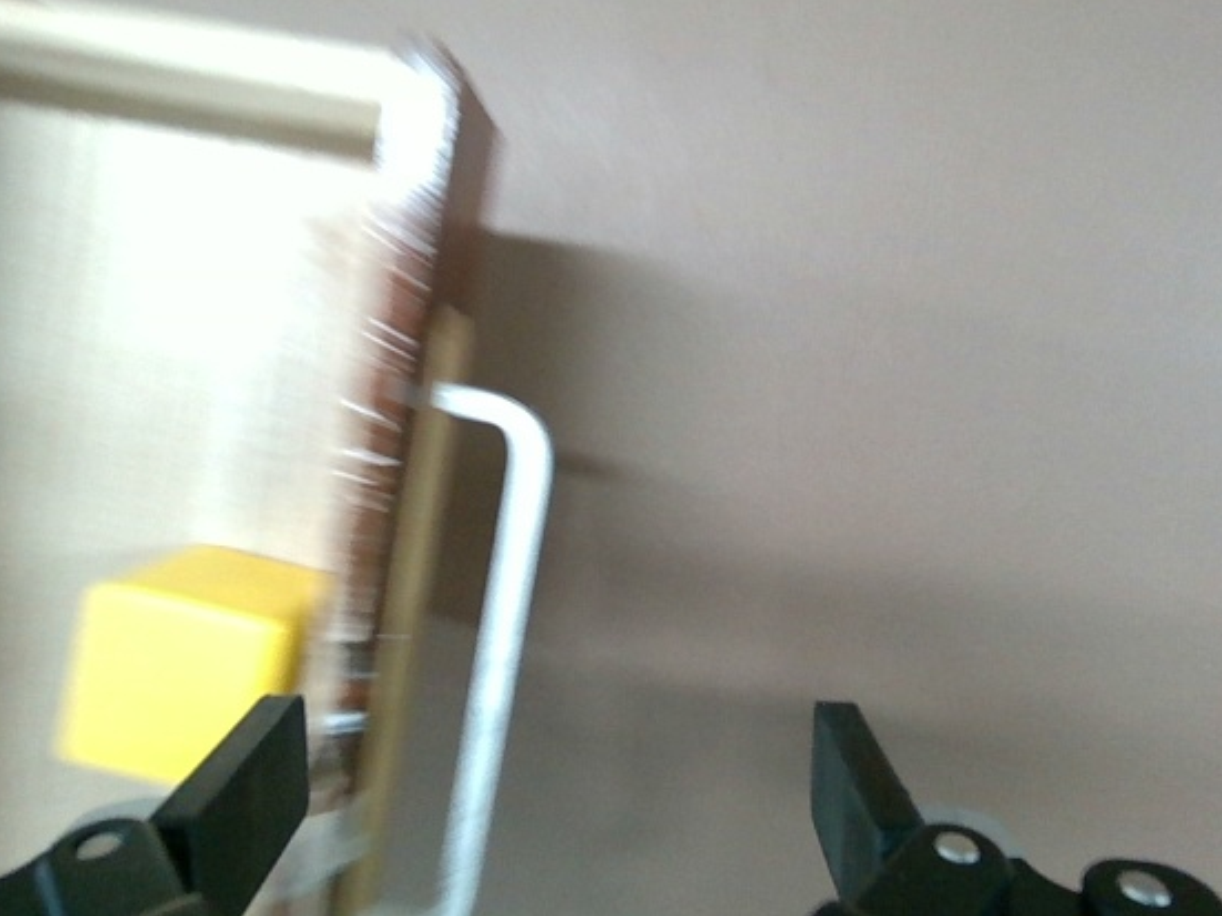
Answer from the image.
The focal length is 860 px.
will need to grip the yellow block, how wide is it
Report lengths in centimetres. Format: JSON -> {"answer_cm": 5.9}
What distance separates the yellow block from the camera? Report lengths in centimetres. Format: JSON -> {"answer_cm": 22.4}
